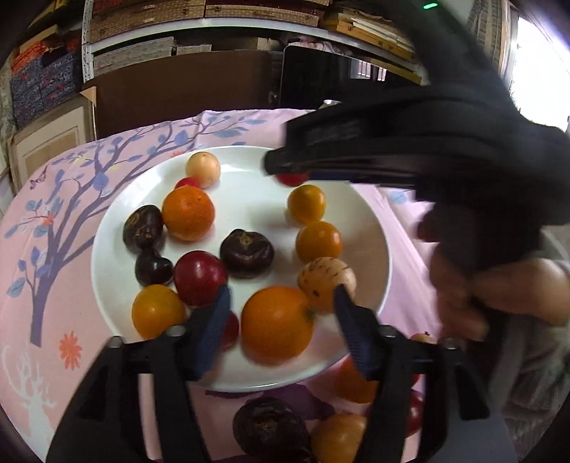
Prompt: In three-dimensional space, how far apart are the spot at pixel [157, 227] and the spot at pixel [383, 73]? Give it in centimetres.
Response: ~129.8 cm

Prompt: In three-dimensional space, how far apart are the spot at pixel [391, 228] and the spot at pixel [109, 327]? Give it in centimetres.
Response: ~28.5 cm

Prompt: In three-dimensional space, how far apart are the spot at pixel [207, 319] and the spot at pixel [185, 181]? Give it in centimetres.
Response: ~16.0 cm

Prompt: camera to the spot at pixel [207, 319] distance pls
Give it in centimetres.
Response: ~8.3 cm

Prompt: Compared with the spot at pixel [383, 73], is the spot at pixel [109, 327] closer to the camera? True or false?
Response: true

